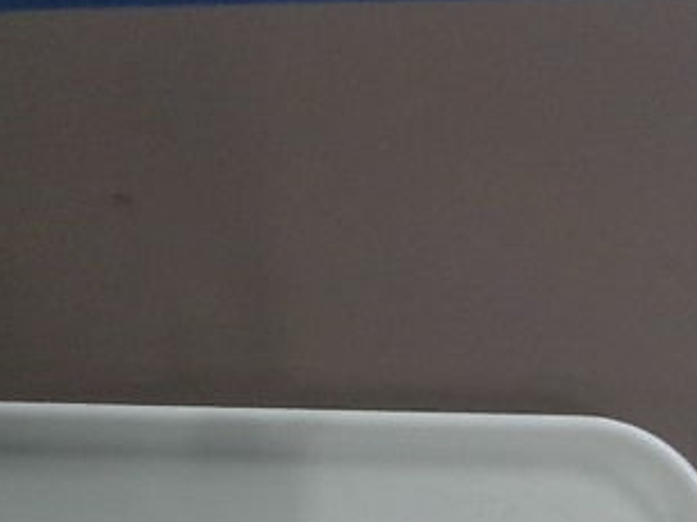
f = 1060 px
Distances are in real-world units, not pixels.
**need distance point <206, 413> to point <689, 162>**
About 12.7 centimeters.

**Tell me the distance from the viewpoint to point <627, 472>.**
About 23.1 centimeters.

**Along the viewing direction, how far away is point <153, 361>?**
About 24.8 centimeters.

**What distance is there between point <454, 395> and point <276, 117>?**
About 7.8 centimeters.

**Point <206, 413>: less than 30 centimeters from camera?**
Yes.

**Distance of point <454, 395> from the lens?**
About 24.3 centimeters.

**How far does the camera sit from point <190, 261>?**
About 25.2 centimeters.

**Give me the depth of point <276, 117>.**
About 25.7 centimeters.

